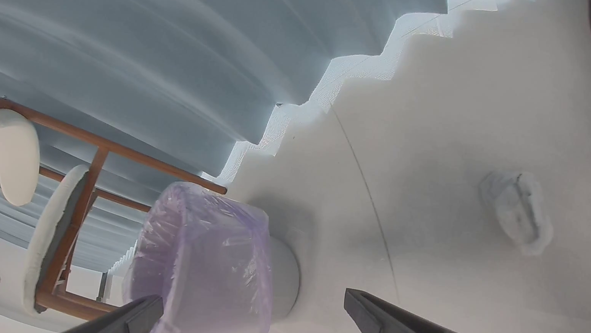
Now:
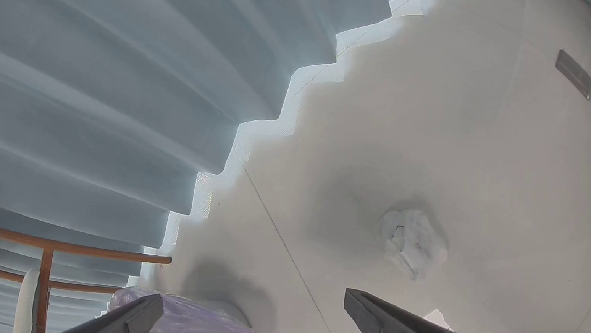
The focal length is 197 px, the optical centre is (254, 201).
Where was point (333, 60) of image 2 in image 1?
[444, 12]
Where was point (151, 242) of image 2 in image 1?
[210, 167]
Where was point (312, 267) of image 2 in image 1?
[396, 217]
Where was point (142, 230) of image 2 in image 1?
[204, 153]
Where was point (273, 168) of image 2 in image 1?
[365, 107]
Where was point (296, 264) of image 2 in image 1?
[376, 211]
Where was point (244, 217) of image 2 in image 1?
[322, 153]
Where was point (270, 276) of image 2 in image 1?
[340, 221]
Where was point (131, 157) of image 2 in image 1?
[211, 68]
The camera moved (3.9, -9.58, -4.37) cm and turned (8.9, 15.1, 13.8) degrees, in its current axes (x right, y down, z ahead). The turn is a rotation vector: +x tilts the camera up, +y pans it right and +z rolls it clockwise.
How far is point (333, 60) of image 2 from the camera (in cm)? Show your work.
Same point in image 1: (444, 12)
Lens distortion: too large to triangulate
Estimated depth ≈ 39.8 cm
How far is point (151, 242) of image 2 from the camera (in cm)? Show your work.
Same point in image 1: (210, 167)
Lens distortion: too large to triangulate
Estimated depth ≈ 63.5 cm
